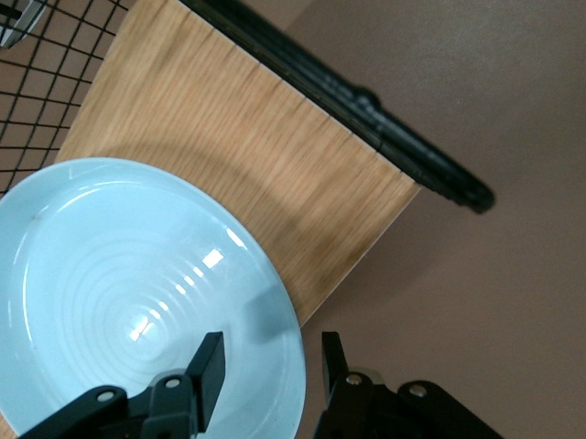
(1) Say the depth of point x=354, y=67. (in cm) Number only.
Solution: 28.9
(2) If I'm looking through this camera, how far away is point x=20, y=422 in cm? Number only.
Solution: 19.6
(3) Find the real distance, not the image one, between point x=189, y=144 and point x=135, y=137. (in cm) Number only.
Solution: 2.9
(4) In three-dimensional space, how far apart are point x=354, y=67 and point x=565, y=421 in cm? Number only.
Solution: 35.1
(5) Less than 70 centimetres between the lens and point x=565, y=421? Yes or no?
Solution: Yes
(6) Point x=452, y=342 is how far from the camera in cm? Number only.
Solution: 31.2
